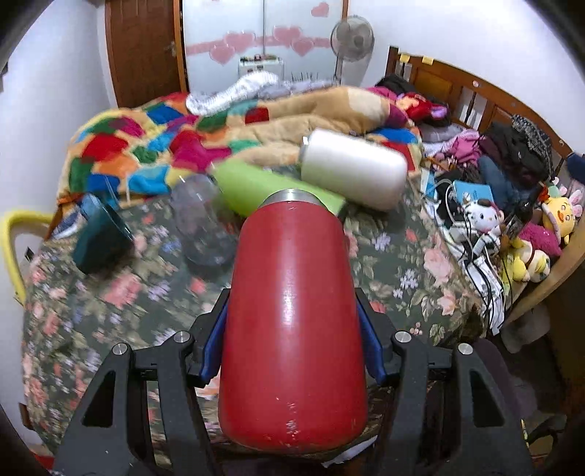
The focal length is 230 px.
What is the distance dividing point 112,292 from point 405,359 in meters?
0.310

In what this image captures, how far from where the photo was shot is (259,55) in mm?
1437

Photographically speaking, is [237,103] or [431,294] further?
[237,103]

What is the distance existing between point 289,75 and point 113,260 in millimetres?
2183

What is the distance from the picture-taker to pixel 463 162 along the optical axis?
0.724 meters

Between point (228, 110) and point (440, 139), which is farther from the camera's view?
point (440, 139)

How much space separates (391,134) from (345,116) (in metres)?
0.164

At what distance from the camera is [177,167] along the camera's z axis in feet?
1.571

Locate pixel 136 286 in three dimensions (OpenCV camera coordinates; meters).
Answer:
(-0.192, 0.062, 0.221)

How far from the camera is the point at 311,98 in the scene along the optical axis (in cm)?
62.9

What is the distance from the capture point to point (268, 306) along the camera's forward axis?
80 mm

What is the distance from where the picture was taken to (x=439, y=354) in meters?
0.063

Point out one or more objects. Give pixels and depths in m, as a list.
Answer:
- red cup (292,321): 0.075 m

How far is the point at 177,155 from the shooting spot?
19.61 inches

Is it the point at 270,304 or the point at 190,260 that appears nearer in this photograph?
the point at 270,304

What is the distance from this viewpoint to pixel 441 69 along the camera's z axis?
0.817m

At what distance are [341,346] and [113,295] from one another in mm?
284

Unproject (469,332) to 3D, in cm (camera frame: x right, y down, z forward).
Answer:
(30.0, 16.5, 26.8)
